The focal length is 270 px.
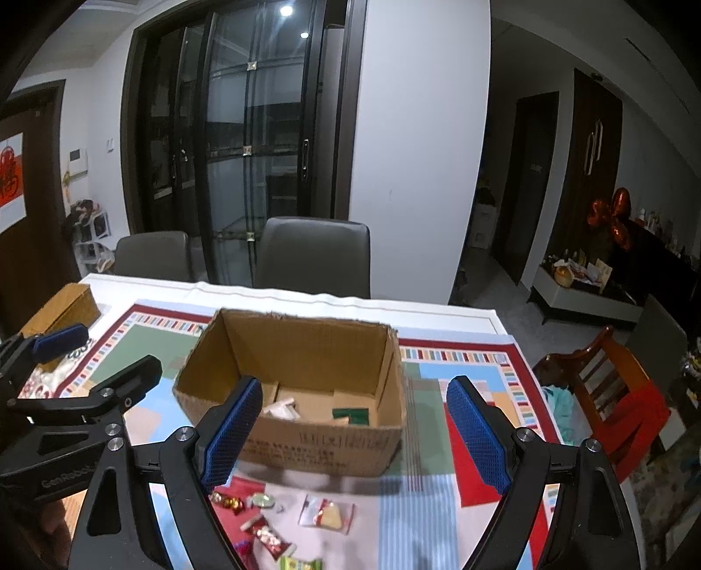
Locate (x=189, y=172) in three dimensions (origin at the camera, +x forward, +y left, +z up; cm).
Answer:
(130.2, 101.9, 80.3)

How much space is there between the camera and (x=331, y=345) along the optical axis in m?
0.349

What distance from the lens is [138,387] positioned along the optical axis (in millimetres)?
96

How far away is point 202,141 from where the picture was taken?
1152mm

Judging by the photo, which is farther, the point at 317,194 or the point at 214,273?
the point at 214,273

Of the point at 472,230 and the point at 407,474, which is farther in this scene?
the point at 472,230

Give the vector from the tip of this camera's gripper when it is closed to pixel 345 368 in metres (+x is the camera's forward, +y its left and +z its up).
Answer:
(0.243, 0.014, -0.057)

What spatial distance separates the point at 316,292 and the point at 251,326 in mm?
541

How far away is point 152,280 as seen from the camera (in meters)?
0.662

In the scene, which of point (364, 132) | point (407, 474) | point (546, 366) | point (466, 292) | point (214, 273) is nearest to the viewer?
point (407, 474)

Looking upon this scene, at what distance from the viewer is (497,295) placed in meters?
2.221

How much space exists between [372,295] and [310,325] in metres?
1.149

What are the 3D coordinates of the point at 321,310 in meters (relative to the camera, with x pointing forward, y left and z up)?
(0.606, 0.075, -0.019)

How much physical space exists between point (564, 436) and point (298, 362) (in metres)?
0.659

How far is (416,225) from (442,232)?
13.2 cm

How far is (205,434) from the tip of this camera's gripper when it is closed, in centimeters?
7.7

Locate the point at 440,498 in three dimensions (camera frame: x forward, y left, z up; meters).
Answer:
(0.267, -0.109, -0.251)

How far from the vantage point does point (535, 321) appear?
1913 millimetres

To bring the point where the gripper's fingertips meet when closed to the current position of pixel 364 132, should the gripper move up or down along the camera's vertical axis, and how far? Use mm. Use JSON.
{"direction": "up", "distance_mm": 781}

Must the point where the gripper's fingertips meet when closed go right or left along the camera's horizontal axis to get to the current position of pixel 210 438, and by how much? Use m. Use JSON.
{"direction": "left", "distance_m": 0.047}

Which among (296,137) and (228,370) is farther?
(296,137)

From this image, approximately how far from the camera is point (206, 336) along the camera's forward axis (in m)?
0.288

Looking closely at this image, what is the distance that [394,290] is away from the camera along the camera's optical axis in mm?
1438

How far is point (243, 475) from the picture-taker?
0.276 m

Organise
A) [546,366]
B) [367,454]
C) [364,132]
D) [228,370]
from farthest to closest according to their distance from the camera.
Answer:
[364,132]
[546,366]
[228,370]
[367,454]

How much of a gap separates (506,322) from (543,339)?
1.124ft

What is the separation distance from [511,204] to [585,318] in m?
1.568
